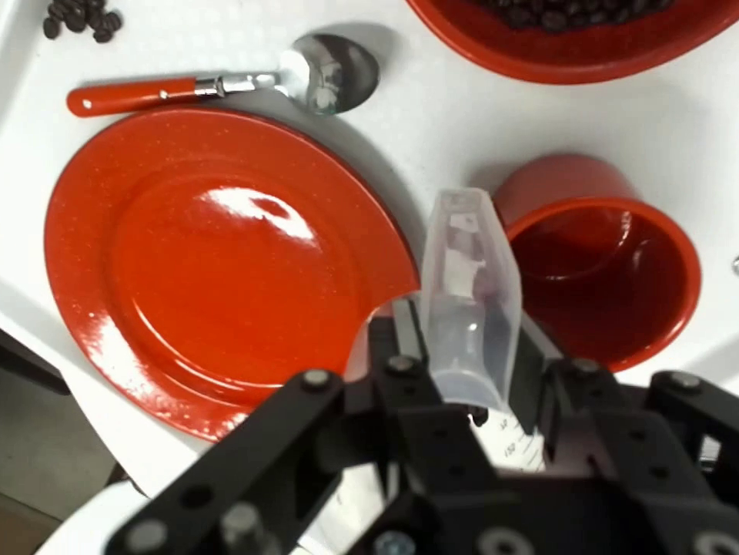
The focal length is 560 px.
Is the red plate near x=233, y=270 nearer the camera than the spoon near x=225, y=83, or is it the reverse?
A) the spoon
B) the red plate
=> A)
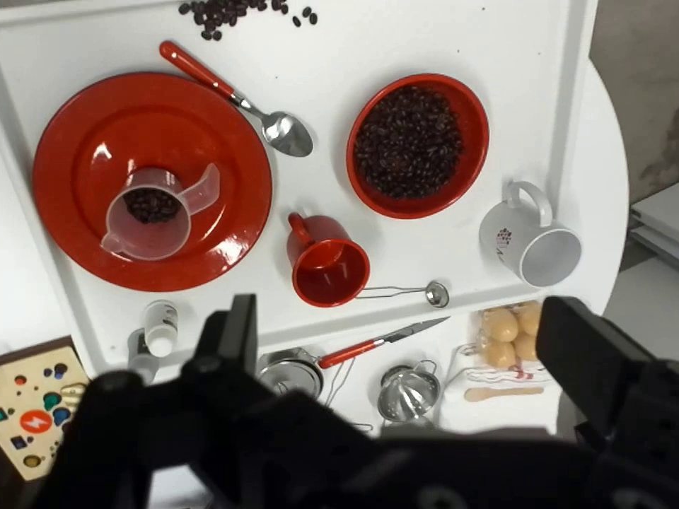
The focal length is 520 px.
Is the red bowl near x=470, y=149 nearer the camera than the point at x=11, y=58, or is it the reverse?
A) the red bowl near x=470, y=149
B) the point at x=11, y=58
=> B)
